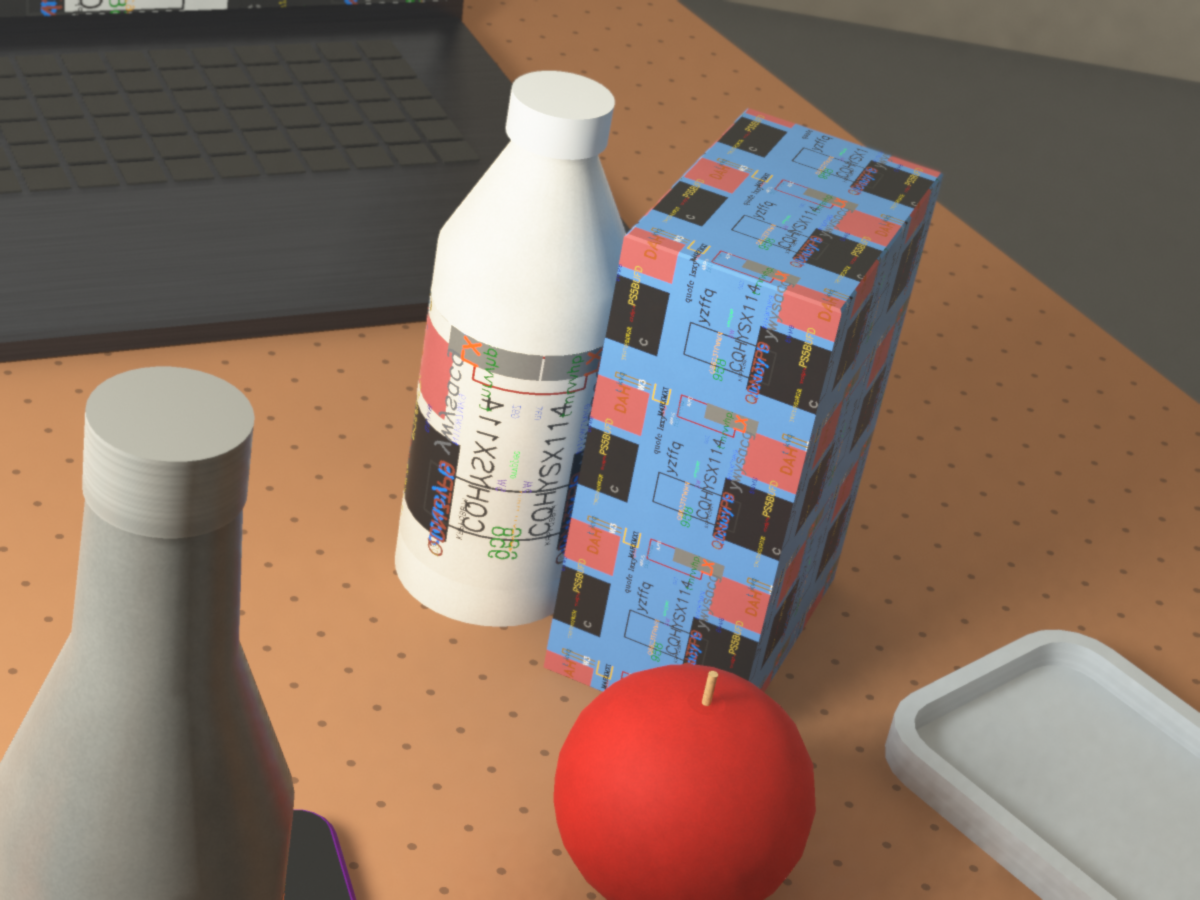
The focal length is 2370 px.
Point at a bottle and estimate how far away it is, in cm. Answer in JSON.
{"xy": [512, 363], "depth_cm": 70.1}
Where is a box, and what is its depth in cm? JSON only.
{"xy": [737, 403], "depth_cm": 66.8}
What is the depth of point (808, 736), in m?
0.738
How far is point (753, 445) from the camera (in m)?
0.672
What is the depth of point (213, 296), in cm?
87.0
